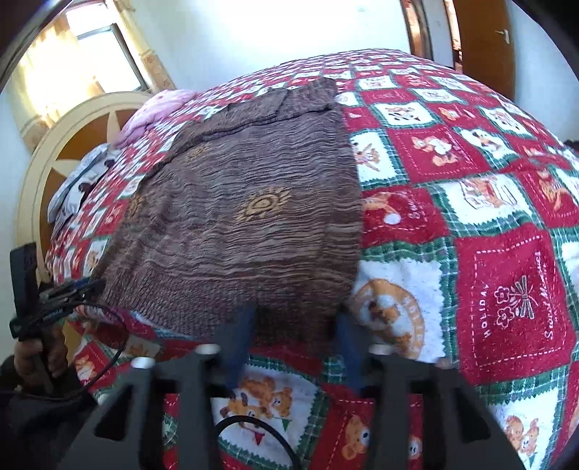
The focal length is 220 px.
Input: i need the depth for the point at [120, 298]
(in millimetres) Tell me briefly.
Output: Relative to the camera, the point at [120, 298] sits at a depth of 178 mm.
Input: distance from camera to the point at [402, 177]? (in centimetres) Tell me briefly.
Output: The distance from the camera to the point at [402, 177] is 17.8 cm.
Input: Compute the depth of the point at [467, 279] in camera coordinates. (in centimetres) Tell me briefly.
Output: From the viewpoint of this photo, the point at [467, 279] is 9.3 cm away.
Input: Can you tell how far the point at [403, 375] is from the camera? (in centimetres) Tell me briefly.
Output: The z-distance from the camera to the point at [403, 375] is 5.8 cm.
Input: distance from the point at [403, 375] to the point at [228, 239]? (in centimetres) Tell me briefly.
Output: From the point at [403, 375] to the point at [228, 239] it is 15.1 cm.
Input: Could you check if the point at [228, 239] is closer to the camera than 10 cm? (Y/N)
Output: N
